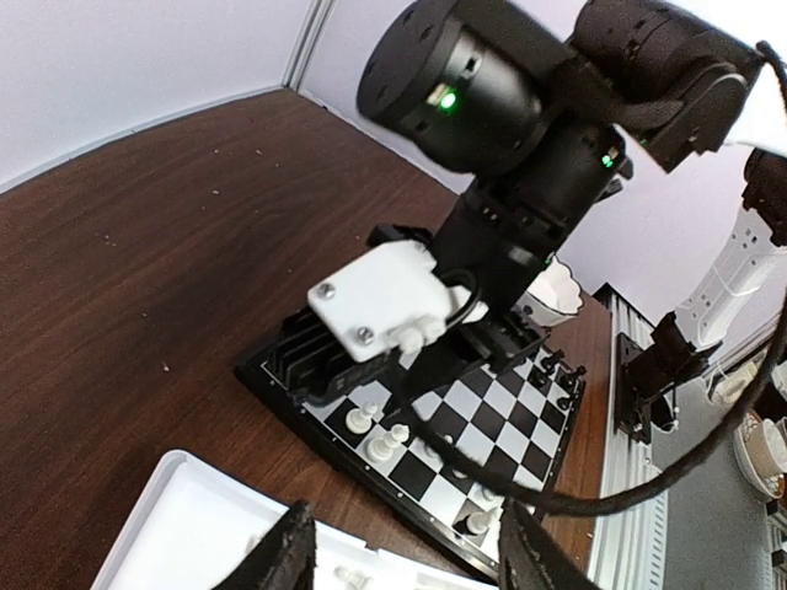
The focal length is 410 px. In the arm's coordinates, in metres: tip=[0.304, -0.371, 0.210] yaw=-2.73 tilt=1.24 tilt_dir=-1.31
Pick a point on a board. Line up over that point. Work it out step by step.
Board: pixel (507, 420)
Where the gripper would land: (284, 581)
Offset right in the picture ≈ 0.182 m
Offset up in the picture ≈ 0.160 m
Picture right, in the arm's axes = (cos(yaw), sin(yaw)) = (cos(-2.73), sin(-2.73)) = (-0.916, -0.400)
Picture up, in the arm's axes = (-sin(yaw), cos(yaw)) = (0.400, -0.916)
Move = offset right × picture right + offset up × picture up = 0.182 × (-0.916, -0.400) + 0.160 × (0.400, -0.916) = (-0.103, -0.219) m
New position = tip + move = (0.304, -0.371) + (-0.103, -0.219) = (0.201, -0.590) m
Distance to move = √((-0.103)² + (-0.219)²) = 0.242 m
Lined up already (within 0.02 m)? 0.242 ≥ 0.02, so no
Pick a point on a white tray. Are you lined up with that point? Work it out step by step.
White tray: pixel (194, 519)
Where the gripper would land: (284, 581)
Offset right in the picture ≈ -0.065 m
Offset up in the picture ≈ 0.027 m
Picture right, in the arm's axes = (cos(yaw), sin(yaw)) = (cos(-2.73), sin(-2.73)) = (-0.916, -0.400)
Picture up, in the arm's axes = (-sin(yaw), cos(yaw)) = (0.400, -0.916)
Move = offset right × picture right + offset up × picture up = -0.065 × (-0.916, -0.400) + 0.027 × (0.400, -0.916) = (0.070, 0.001) m
New position = tip + move = (0.304, -0.371) + (0.070, 0.001) = (0.374, -0.370) m
Distance to move = √(0.070² + 0.001²) = 0.070 m
Lined up (within 0.02 m)? 0.070 ≥ 0.02, so no
